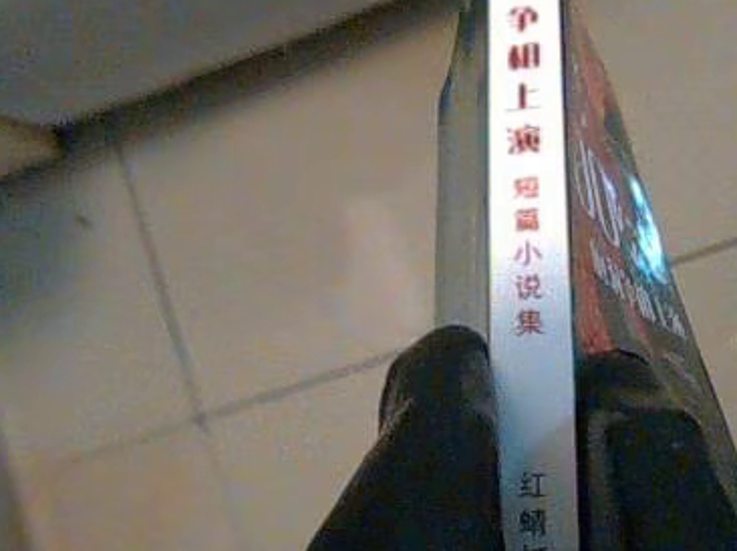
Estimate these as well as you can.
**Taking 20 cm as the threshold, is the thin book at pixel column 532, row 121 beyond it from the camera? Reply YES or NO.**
NO

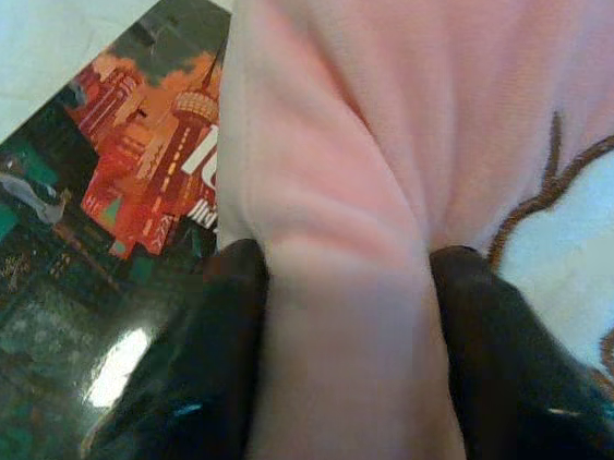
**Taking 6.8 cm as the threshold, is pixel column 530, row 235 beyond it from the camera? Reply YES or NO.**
YES

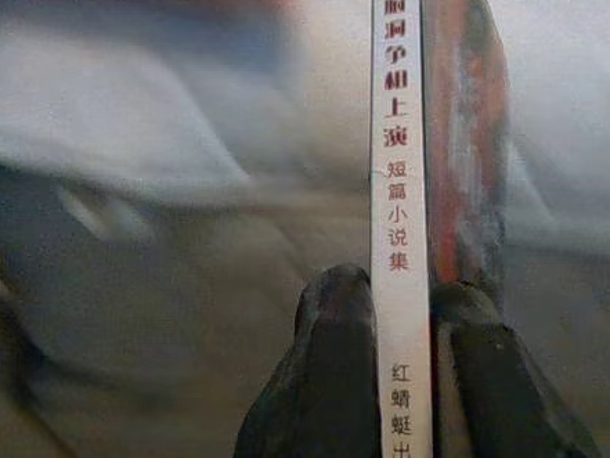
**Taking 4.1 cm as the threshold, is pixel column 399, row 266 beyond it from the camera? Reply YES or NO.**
YES

